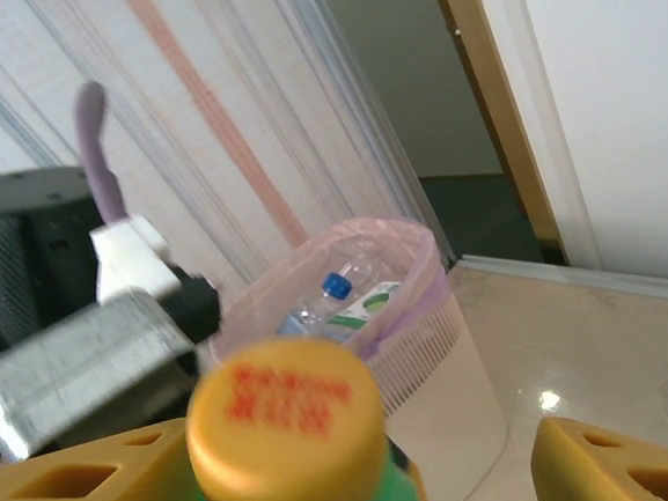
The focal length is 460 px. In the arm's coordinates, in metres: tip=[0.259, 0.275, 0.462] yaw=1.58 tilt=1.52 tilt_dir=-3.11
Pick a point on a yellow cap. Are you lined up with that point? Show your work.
Yellow cap: pixel (286, 440)
Where the gripper would land if lowered vertically: (371, 439)
Offset right in the image ≈ 0.001 m
Offset up in the image ≈ -0.020 m
Image right, in the arm's axes = (cos(yaw), sin(yaw)) = (cos(1.58), sin(1.58)) = (-0.009, 1.000)
Image up, in the arm's axes = (-sin(yaw), cos(yaw)) = (-1.000, -0.009)
Move = offset right · image right + offset up · image up = 0.001 · (-0.009, 1.000) + (-0.020) · (-1.000, -0.009) = (0.020, 0.001) m
Target = tip + move = (0.259, 0.275) + (0.020, 0.001) = (0.279, 0.276) m
Length of the move = √(0.020² + 0.001²) = 0.02002 m
Lined up (within 0.02 m)? 0.02002 ≥ 0.02, so no
